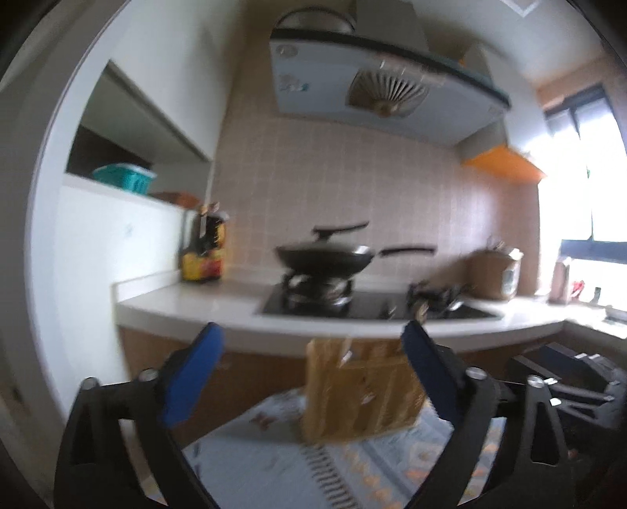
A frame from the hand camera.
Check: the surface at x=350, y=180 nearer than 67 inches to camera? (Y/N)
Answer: Y
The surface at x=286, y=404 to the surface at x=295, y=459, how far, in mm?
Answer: 127 millimetres
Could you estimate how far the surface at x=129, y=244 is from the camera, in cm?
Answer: 46.1 centimetres
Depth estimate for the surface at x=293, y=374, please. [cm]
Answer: 44.9 centimetres
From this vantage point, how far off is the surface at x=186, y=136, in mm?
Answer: 661 millimetres
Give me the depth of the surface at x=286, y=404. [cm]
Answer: 36.2 centimetres
